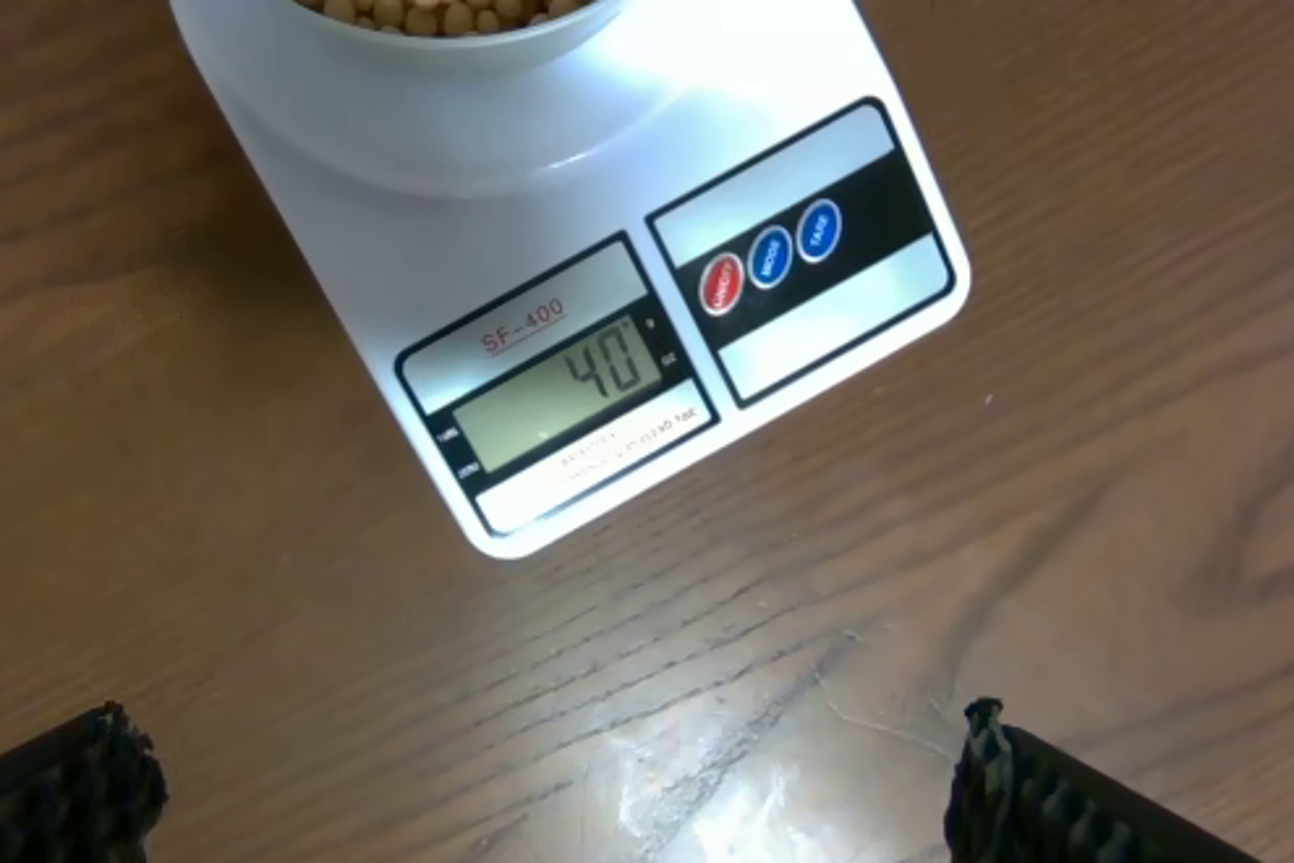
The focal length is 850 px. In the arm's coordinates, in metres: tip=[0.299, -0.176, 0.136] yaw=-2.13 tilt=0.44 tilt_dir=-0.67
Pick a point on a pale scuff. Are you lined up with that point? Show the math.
Pale scuff: at (725, 801)
Spot straight below the gripper: (532, 581)
Offset right in the picture ≈ 0.056 m
Offset up in the picture ≈ -0.065 m
Picture right, in the arm's axes = (cos(yaw), sin(yaw)) = (cos(-2.13), sin(-2.13)) = (-0.531, -0.848)
Picture up, in the arm's axes = (-sin(yaw), cos(yaw)) = (0.848, -0.531)
Move = offset right · picture right + offset up · picture up = 0.056 · (-0.531, -0.848) + (-0.065) · (0.848, -0.531) = (-0.085, -0.013) m
New position = tip + move = (0.299, -0.176) + (-0.085, -0.013) = (0.214, -0.189) m
Distance to move = √((-0.085)² + (-0.013)²) = 0.086 m
Lined up (within 0.02 m)? 0.086 ≥ 0.02, so no
